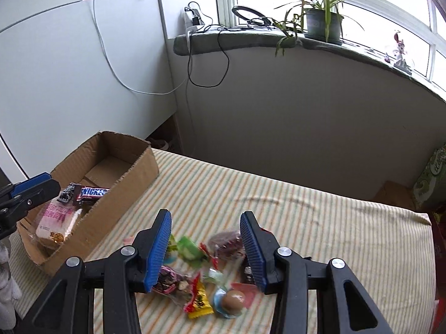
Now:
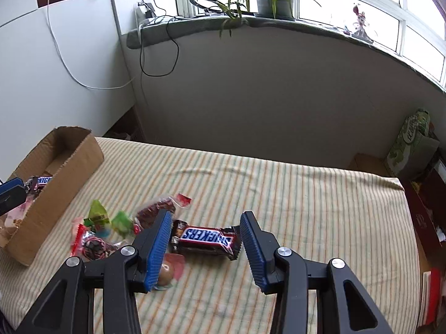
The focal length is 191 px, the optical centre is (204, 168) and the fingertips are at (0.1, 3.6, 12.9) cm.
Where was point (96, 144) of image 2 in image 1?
[153, 159]
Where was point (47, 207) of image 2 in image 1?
[95, 225]
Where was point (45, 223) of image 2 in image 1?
[91, 241]
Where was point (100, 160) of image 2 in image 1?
[155, 175]
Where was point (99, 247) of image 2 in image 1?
[168, 277]
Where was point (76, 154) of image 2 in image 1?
[133, 169]
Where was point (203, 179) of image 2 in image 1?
[271, 208]
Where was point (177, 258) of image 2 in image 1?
[250, 288]
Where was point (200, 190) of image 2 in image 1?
[268, 220]
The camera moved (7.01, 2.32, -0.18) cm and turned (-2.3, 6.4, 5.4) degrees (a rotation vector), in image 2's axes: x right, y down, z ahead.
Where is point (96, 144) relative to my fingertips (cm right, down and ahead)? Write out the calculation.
Same point in image 1: (153, 159)
Lens distortion: too large to triangulate
Estimated depth ≈ 28.6 cm
Right of the camera ≈ -18.5 cm
Down from the camera ≈ -4.0 cm
Offset = (right, down, depth) - fingertips = (-18.5, -4.0, 28.6) - (0.1, 3.6, 12.9) = (-18.6, -7.6, 15.7) cm
Between the fingers? no
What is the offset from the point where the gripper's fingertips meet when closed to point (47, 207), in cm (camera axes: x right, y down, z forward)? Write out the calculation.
Same point in image 1: (95, 225)
Lens distortion: too large to triangulate
Estimated depth ≈ 20.2 cm
Right of the camera ≈ -22.9 cm
Down from the camera ≈ 5.8 cm
Offset = (right, down, depth) - fingertips = (-22.9, 5.8, 20.2) - (0.1, 3.6, 12.9) = (-23.0, 2.2, 7.3) cm
Between the fingers? no
